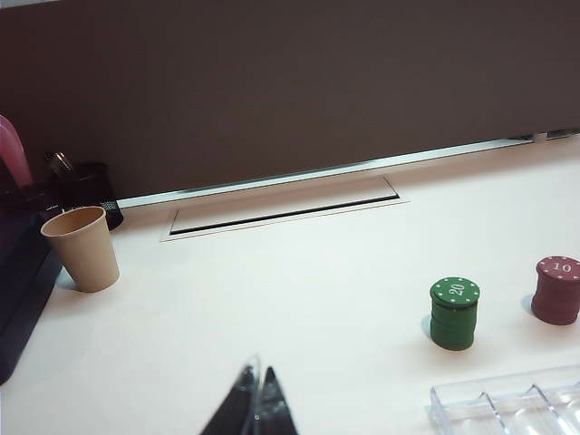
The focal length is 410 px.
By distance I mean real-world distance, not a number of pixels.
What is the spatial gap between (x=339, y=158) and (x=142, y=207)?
371mm

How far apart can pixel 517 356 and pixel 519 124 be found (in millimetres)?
532

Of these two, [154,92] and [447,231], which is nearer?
[447,231]

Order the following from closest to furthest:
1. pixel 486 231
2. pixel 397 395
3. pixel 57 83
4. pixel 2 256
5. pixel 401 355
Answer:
1. pixel 397 395
2. pixel 401 355
3. pixel 2 256
4. pixel 486 231
5. pixel 57 83

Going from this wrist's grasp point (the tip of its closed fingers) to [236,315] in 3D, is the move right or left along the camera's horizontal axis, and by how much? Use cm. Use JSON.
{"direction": "left", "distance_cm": 6.0}

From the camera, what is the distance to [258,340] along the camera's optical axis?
1.386ft

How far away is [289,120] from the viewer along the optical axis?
2.306 ft

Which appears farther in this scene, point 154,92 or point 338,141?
point 338,141

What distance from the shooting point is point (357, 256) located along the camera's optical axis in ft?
1.747

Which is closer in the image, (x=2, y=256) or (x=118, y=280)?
(x=2, y=256)

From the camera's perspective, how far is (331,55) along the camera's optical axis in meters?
0.659

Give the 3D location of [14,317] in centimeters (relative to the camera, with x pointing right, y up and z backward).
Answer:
(-30.3, -10.6, -44.2)

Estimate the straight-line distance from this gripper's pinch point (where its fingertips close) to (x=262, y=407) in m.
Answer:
0.286

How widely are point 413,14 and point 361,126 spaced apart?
7.41 inches

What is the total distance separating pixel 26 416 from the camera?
14.70 inches

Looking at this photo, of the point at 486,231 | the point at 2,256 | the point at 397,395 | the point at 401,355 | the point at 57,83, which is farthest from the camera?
the point at 57,83

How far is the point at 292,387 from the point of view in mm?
365

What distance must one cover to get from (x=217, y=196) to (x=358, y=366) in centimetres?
47.2

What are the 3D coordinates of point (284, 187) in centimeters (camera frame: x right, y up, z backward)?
(-2.5, 5.8, -75.8)

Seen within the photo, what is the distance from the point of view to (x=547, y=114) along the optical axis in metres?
0.752

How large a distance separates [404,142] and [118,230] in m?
0.521

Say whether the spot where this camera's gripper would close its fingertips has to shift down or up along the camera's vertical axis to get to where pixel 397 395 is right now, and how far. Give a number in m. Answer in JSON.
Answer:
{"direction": "down", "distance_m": 0.110}

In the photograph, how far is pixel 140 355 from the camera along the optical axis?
16.74 inches

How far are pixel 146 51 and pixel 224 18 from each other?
12.8 centimetres

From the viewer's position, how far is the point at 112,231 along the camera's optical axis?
0.685 metres

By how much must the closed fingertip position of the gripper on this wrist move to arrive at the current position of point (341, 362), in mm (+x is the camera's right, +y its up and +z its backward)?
(50, -96, -287)

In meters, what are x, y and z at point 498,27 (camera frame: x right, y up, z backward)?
(0.324, 0.308, -0.666)
